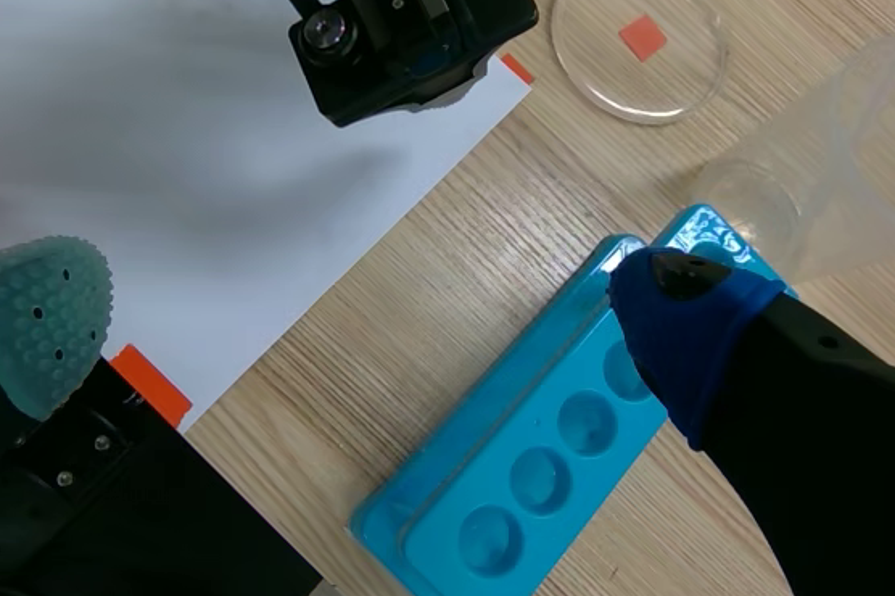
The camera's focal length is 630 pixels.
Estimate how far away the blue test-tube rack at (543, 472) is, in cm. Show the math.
Actual span ~ 6.1 cm
Opposite edges: (481, 377), (607, 492)
Span in the image = sqrt((607 - 481)**2 + (492 - 377)**2) = 171 px
Depth = focal length * actual span / span in the image = 630 * 6.1 / 171 = 22.5 cm
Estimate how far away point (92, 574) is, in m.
0.218
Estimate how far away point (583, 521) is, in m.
0.218
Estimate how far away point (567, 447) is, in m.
0.220
